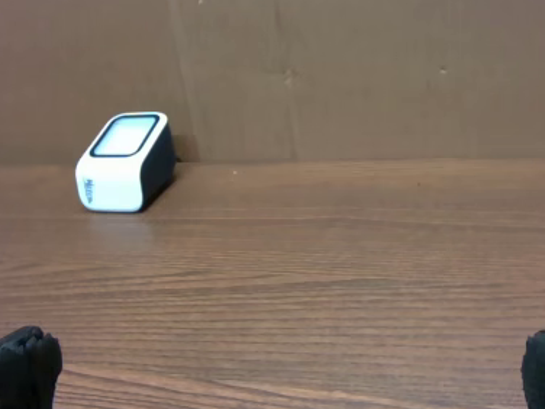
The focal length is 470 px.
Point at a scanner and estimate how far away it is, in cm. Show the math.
Pixel: (123, 163)
Opposite edges: (78, 162), (176, 162)
Apparent size = 176 - 78 = 98 px
Actual size: about 11.6 cm
Depth = focal length * actual size / apparent size = 470 * 11.6 / 98 = 55.6 cm
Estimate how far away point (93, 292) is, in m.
0.429
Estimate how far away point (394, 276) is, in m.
0.404
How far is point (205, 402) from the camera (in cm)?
30.8
